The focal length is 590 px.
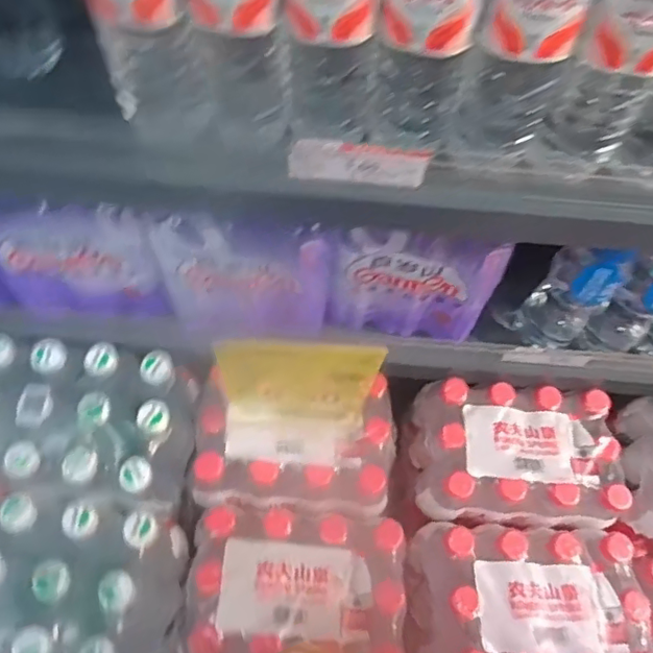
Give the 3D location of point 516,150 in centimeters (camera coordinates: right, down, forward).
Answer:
(15.1, -13.9, 46.6)

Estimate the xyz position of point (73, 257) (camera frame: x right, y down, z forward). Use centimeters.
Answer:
(-25.6, -7.0, 59.4)

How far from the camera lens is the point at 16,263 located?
60.3cm

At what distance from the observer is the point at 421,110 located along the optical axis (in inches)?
17.39

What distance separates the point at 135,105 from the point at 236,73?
8.4 centimetres

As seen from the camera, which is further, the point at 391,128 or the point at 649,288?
the point at 649,288

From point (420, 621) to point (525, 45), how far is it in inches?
24.14

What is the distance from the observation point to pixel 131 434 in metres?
0.657

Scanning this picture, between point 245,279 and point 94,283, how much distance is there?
169mm

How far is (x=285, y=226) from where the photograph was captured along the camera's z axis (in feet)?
1.794

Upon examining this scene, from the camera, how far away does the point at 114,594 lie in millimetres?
567

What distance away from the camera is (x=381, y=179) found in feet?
1.465

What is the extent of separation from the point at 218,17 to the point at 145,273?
330 mm

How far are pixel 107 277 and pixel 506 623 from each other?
0.551m

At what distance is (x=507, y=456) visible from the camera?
27.07 inches

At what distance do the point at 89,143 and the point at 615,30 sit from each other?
0.380 m

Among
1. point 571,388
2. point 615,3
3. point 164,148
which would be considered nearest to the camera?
point 615,3

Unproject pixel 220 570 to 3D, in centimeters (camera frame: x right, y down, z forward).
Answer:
(-10.9, 25.2, 60.7)

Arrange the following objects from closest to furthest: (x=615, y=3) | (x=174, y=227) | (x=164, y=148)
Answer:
(x=615, y=3) < (x=164, y=148) < (x=174, y=227)

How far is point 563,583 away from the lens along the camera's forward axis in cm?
62.8

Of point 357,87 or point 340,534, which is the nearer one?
point 357,87

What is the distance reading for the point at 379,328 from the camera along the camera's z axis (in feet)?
2.376

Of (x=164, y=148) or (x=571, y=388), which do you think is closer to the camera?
(x=164, y=148)
